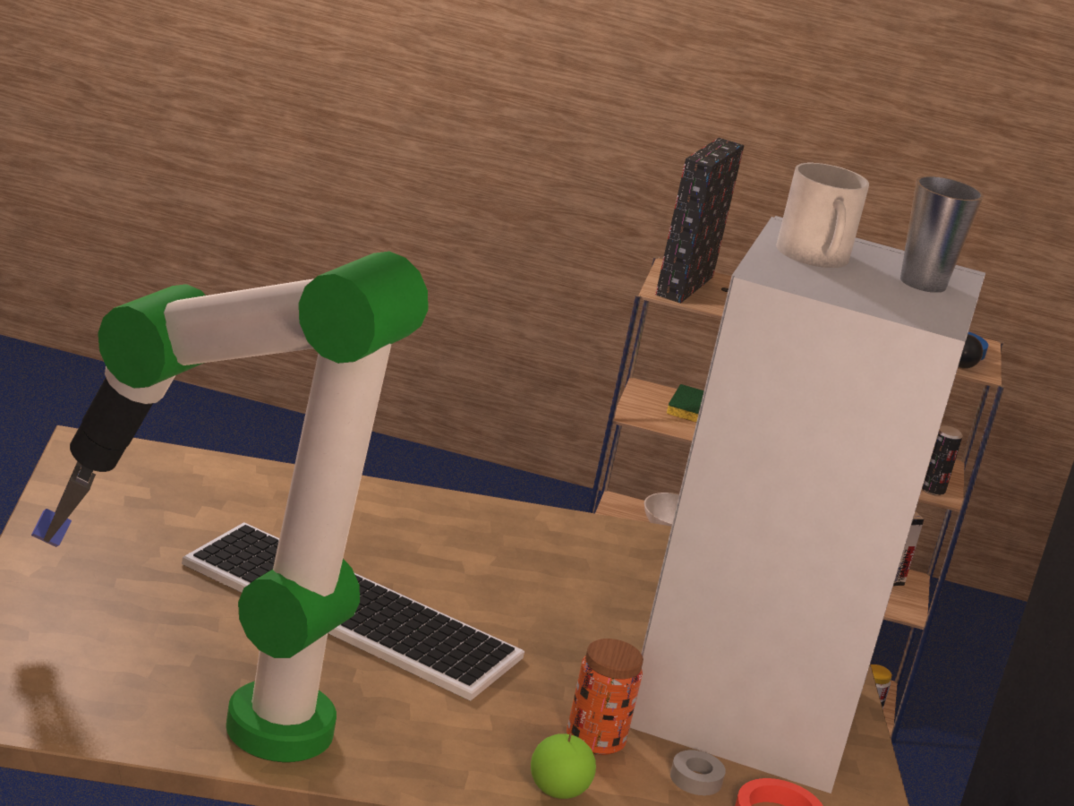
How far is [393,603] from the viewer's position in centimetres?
254.5

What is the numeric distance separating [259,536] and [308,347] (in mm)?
609

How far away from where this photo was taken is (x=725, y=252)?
4.707 meters

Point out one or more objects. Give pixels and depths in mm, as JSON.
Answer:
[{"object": "mug", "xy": [822, 215], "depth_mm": 2235}]

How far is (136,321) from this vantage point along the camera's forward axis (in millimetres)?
2164

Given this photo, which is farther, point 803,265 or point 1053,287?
point 1053,287

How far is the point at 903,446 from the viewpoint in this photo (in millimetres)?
2189

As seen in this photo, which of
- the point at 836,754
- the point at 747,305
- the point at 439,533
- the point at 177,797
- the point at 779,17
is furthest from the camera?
the point at 779,17

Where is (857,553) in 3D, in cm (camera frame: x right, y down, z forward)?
(35.8, 16.7, 225.0)

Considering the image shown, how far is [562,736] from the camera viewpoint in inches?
88.83

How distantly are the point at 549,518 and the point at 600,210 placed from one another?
6.465ft

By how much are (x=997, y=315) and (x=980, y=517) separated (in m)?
0.514

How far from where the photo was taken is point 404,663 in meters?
2.437

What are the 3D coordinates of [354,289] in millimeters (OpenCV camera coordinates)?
(-180, -112, 1987)

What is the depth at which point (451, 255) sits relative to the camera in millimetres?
4850

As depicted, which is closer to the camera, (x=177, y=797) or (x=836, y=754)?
(x=836, y=754)

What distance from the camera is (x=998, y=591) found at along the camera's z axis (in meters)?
4.893

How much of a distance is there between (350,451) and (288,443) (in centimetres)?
286.8
